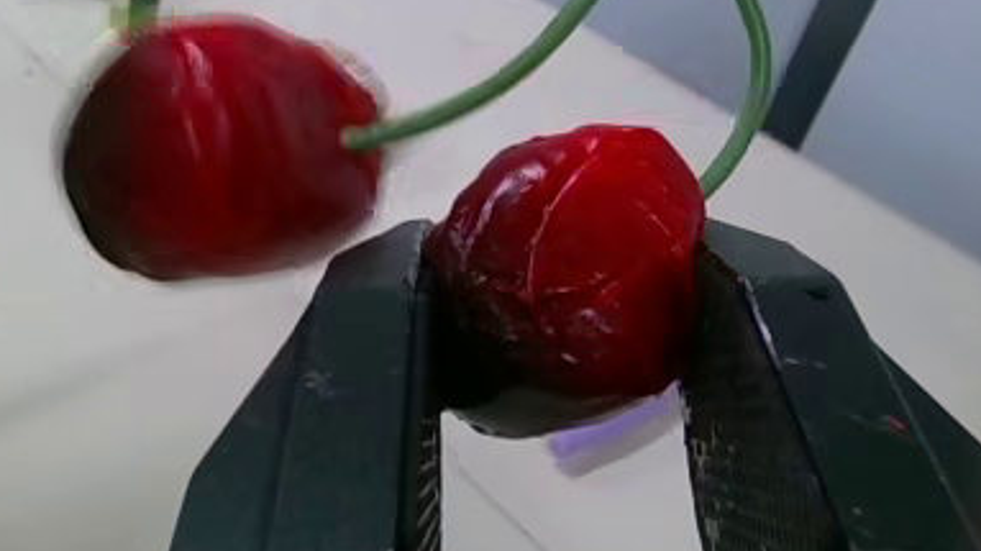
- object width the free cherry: 2.9 centimeters
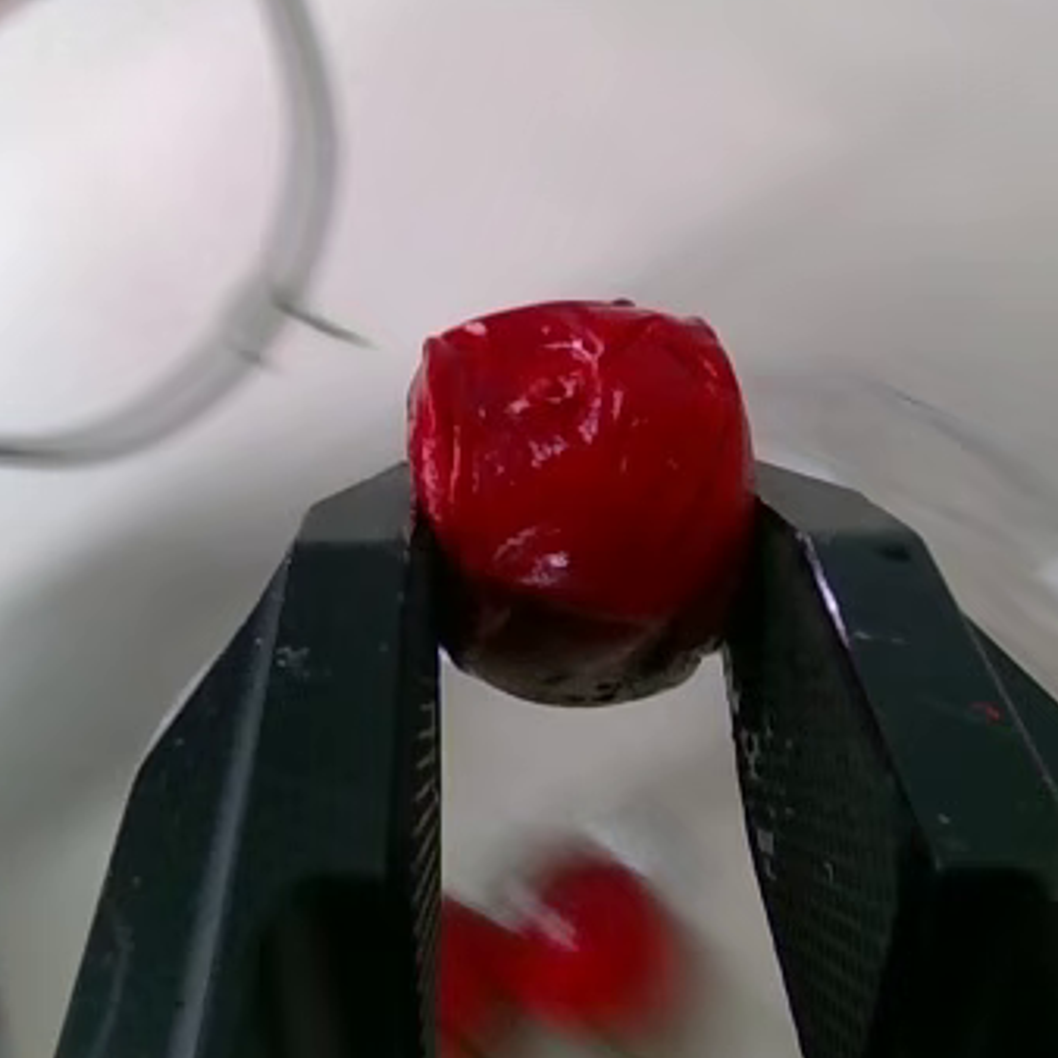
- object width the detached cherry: 2.2 centimeters
